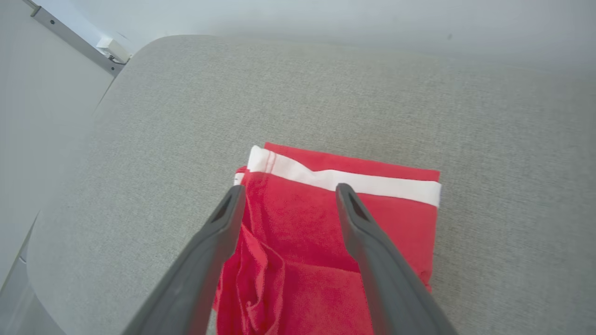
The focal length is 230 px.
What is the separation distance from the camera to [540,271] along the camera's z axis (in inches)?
6.14

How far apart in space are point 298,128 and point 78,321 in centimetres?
39.0

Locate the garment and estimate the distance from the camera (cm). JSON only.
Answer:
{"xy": [326, 223], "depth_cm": 17.2}

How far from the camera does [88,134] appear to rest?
41.5 centimetres

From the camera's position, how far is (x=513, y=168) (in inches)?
7.20

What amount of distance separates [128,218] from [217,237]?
29.8 cm

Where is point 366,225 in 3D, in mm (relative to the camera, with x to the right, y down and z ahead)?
(25, 15, 83)

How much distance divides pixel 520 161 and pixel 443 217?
81mm

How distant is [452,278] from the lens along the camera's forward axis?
0.561ft

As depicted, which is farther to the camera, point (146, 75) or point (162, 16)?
point (162, 16)

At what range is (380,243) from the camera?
76mm

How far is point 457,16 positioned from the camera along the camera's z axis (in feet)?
1.057

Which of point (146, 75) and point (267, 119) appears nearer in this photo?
point (267, 119)

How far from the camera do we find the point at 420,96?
0.758ft

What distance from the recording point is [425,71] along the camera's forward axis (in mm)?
241

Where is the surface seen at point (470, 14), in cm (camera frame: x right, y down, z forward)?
(24.6, -24.7, 31.3)

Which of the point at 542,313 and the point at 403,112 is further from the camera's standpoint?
the point at 403,112

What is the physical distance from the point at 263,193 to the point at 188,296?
11.6 centimetres
